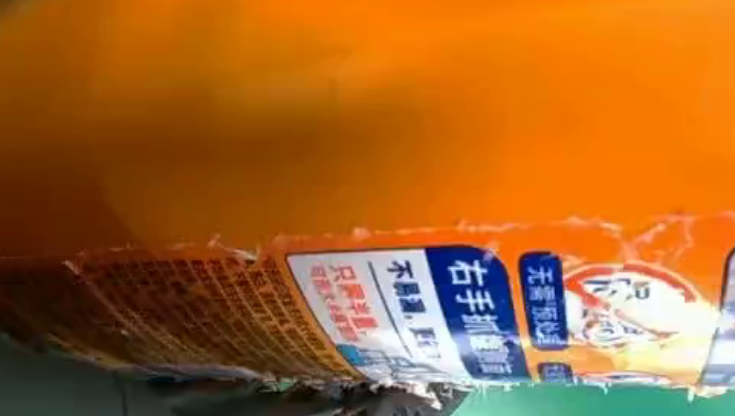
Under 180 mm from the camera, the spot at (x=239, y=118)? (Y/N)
Y

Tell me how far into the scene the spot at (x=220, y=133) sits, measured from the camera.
about 84 mm

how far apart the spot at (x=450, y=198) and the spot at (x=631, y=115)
about 21 mm

